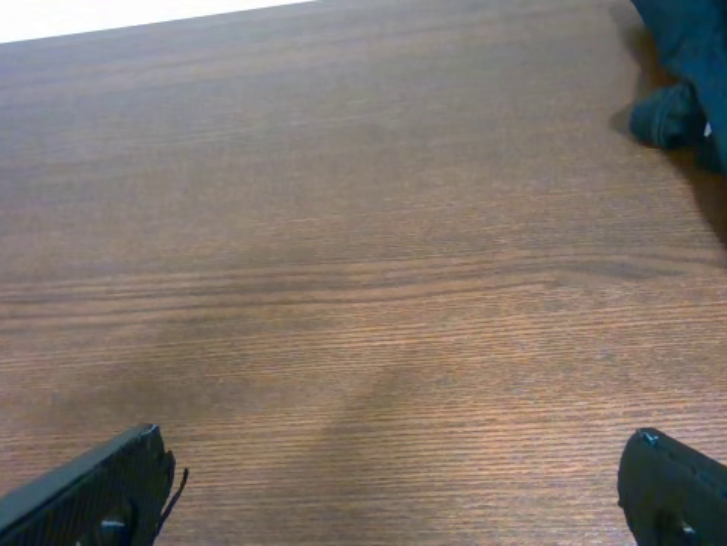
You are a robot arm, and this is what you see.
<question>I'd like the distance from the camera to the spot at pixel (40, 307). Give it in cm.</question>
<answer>30.5</answer>
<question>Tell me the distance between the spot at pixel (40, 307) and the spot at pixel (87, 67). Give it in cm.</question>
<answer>32.2</answer>
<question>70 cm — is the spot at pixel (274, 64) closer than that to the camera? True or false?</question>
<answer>True.</answer>
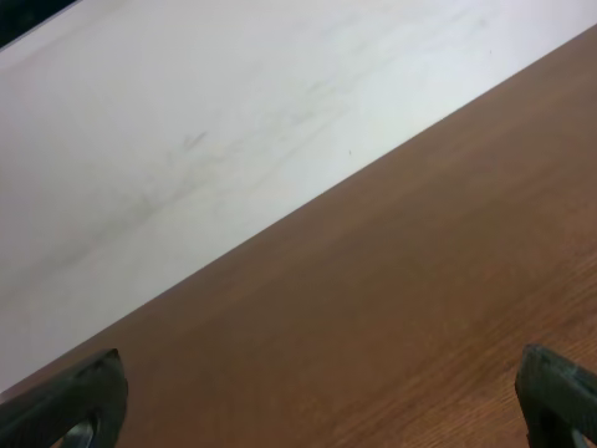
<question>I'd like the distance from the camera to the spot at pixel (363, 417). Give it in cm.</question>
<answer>28.2</answer>
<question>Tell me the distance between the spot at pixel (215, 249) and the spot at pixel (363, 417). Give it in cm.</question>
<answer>41.2</answer>
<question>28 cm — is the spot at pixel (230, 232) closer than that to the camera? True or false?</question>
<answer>False.</answer>
